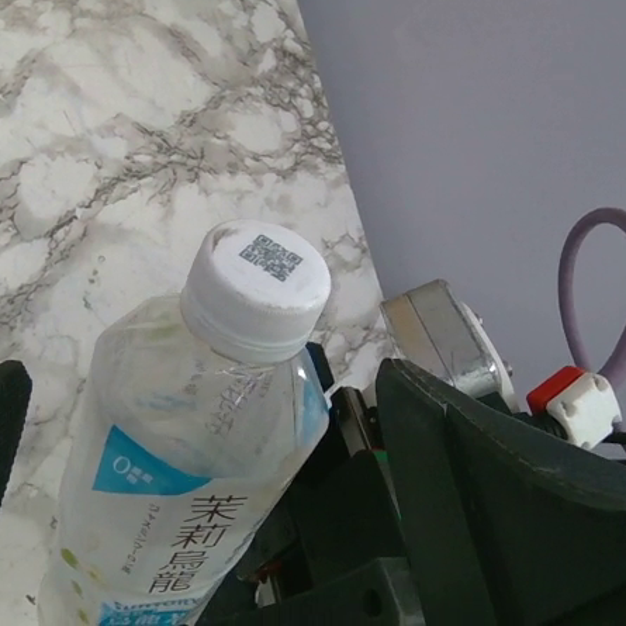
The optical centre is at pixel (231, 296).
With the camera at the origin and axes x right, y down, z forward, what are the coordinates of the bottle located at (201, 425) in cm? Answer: (-0.6, 2.9, 13.6)
